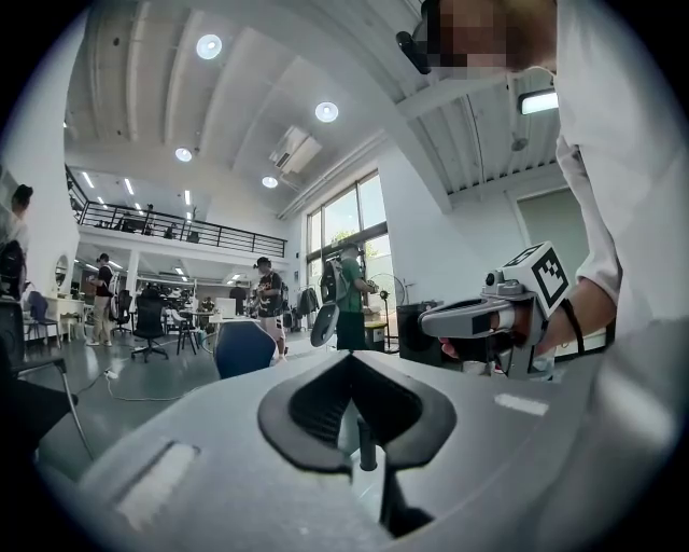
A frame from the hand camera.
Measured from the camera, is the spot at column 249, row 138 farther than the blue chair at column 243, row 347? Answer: yes
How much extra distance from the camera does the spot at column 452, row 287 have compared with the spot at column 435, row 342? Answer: 56cm
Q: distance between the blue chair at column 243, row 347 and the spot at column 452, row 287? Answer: 292cm
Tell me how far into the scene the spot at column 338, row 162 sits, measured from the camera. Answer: 412cm
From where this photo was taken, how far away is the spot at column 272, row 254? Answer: 607cm
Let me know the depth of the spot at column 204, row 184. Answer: 433cm
